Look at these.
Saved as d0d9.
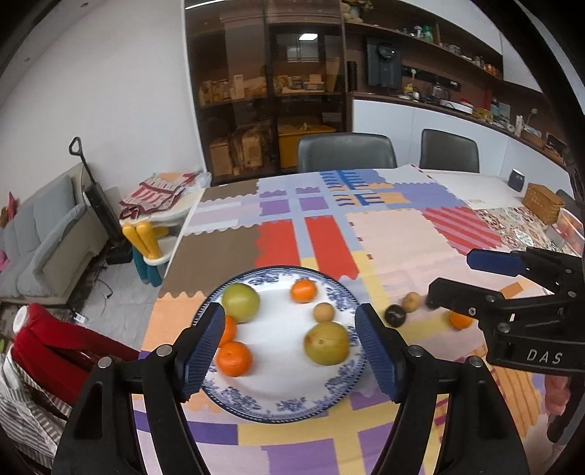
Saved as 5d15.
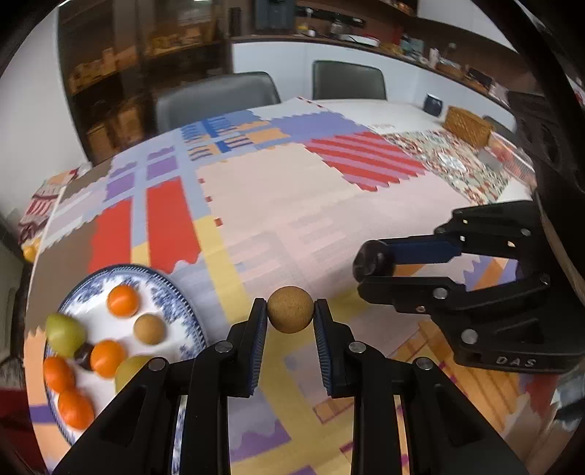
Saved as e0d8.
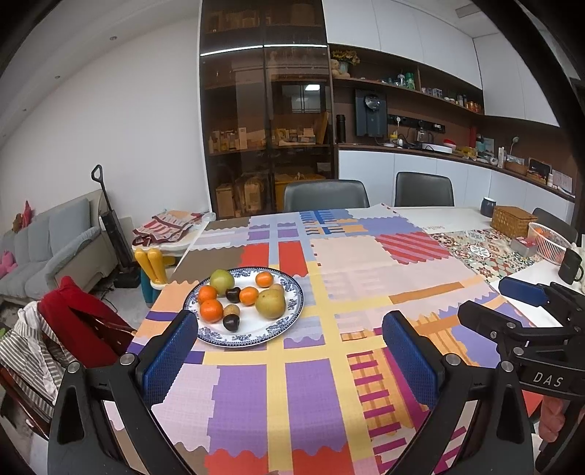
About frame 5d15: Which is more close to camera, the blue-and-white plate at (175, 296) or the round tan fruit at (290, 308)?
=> The round tan fruit
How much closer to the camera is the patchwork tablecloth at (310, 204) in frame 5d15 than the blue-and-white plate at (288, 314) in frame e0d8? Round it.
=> 3 in
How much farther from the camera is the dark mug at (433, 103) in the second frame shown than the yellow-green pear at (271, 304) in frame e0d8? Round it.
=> 12 in
